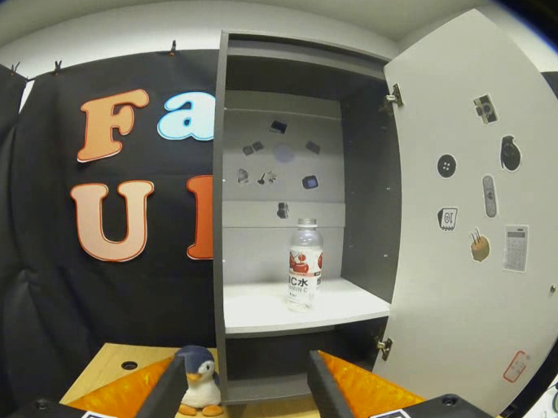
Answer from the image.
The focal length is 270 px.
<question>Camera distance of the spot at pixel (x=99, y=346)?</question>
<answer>72.6 centimeters.</answer>
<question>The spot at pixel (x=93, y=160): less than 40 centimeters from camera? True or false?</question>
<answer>False.</answer>
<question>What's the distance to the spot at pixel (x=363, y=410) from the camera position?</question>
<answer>7.2 centimeters.</answer>
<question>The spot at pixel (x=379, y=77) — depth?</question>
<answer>49.9 centimeters.</answer>
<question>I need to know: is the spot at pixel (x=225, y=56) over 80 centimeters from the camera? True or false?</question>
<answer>False.</answer>
